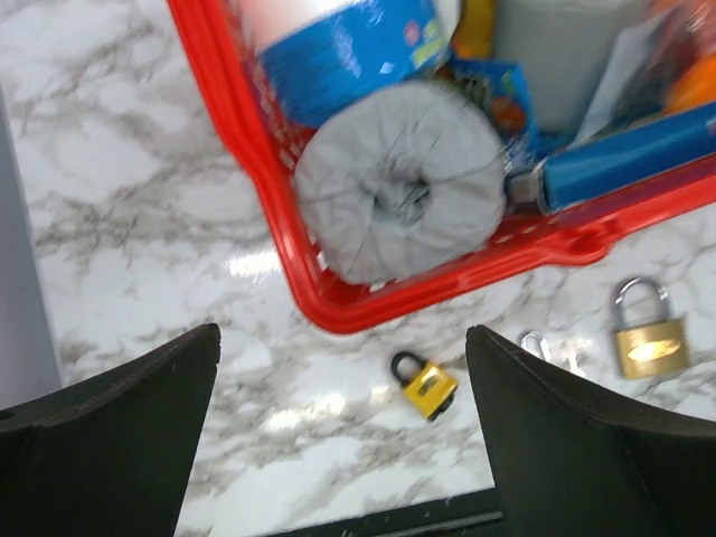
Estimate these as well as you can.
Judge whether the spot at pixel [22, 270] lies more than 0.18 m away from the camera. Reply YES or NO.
YES

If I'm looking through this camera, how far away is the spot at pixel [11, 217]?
The distance from the camera to the spot at pixel [11, 217] is 0.451 m.

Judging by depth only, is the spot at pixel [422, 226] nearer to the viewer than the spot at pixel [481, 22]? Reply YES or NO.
YES

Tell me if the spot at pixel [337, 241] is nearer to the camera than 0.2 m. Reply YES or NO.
NO

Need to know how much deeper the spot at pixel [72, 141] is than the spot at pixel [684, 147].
Seen from the camera, the spot at pixel [72, 141] lies further off than the spot at pixel [684, 147] by about 0.186 m.

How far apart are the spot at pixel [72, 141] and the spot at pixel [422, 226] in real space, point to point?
Measured point to point, the spot at pixel [72, 141] and the spot at pixel [422, 226] are 0.411 m apart.

